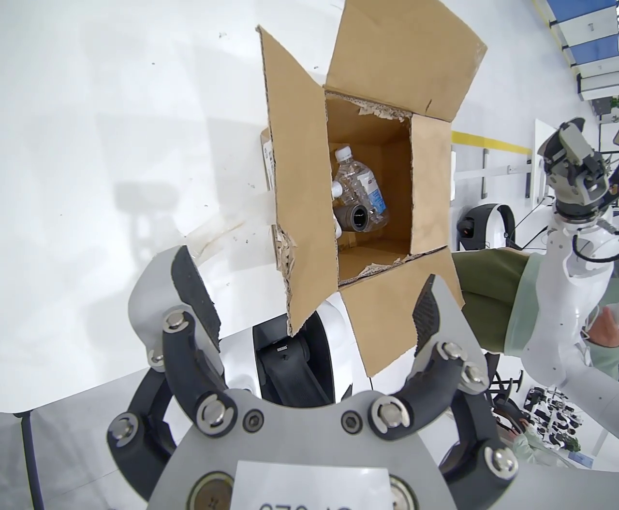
The estimated depth of the spot at pixel (273, 12) from the camera is 14.0 in.
The z-distance from the camera to the spot at pixel (235, 403) is 2.4 in.
A straight line from the spot at pixel (523, 77) to the spot at pixel (391, 325) would be 163.2 in long.
The spot at pixel (329, 83) sits 9.5 in from the camera.
Measured from the camera, the spot at pixel (187, 28) is 11.6 in away.
